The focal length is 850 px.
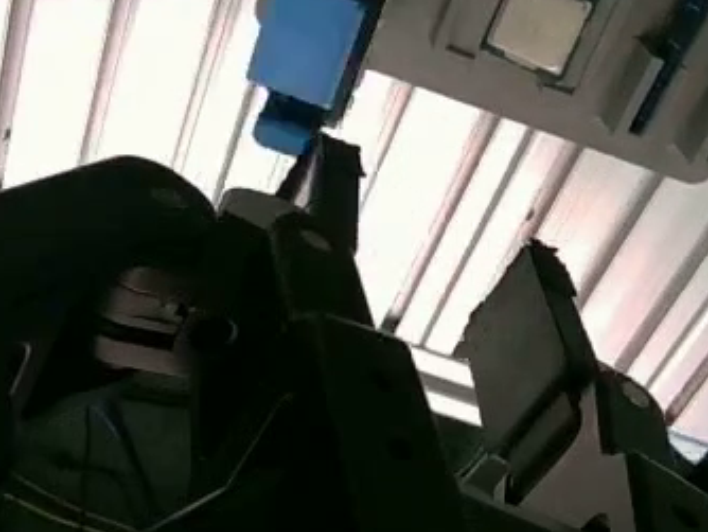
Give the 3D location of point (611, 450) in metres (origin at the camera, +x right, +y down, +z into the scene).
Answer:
(0.033, 0.023, 0.105)

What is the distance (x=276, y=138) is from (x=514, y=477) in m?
0.108

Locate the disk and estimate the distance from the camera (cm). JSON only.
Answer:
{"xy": [310, 37], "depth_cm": 19.0}

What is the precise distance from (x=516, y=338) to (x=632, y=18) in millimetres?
238

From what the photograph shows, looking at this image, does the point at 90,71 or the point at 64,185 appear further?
the point at 90,71

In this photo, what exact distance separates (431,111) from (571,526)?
280mm

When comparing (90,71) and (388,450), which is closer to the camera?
(388,450)

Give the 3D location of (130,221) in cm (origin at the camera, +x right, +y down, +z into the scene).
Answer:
(-2.6, -0.5, 10.0)

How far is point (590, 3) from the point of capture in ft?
1.045

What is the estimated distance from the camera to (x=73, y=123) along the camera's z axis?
377 mm

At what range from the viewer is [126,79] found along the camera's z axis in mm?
365

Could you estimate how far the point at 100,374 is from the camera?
99mm

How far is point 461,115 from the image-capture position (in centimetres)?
36.5

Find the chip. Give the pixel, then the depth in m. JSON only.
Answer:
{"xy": [537, 18], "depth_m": 0.325}

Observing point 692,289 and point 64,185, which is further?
point 692,289

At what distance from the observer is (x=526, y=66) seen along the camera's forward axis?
1.104 ft

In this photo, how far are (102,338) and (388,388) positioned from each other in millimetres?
36

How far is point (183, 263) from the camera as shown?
0.104 m

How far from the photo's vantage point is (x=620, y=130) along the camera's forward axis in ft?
1.090
